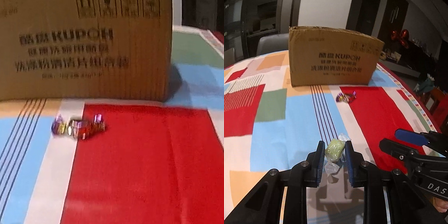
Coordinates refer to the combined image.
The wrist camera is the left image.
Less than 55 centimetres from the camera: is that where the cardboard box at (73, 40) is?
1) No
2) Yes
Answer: 2
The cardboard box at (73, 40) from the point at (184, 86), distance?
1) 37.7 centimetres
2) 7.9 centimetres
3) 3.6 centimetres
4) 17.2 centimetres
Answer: 4
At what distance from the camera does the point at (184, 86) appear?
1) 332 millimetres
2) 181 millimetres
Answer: 1
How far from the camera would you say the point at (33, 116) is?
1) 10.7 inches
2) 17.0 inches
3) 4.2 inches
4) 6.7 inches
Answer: 1
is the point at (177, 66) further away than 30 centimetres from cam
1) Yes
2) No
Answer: 1
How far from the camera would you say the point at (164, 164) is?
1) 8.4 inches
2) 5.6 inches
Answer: 1
